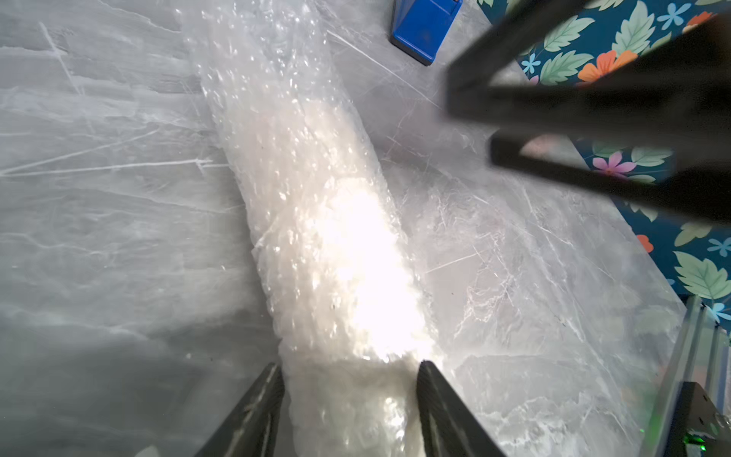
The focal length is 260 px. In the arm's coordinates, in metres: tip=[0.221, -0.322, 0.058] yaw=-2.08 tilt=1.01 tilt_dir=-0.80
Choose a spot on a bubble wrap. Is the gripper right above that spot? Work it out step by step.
Bubble wrap: pixel (348, 302)
Spot straight below the gripper: (355, 374)
Offset right in the picture: about -0.006 m
Offset up in the picture: about 0.023 m
Picture right, in the arm's axes = (cos(yaw), sin(yaw)) = (cos(-2.08), sin(-2.08)) = (-0.487, -0.873)
Picture up, in the arm's axes = (-sin(yaw), cos(yaw)) = (0.873, -0.487)
Move = offset right * picture right + offset up * picture up = -0.006 * (-0.487, -0.873) + 0.023 * (0.873, -0.487) = (0.023, -0.006) m
Target = tip + move = (0.221, -0.322) + (0.023, -0.006) = (0.244, -0.328) m
Distance to move = sqrt(0.023^2 + (-0.006)^2) = 0.024 m
Lined up (within 0.02 m)? 0.024 >= 0.02, so no
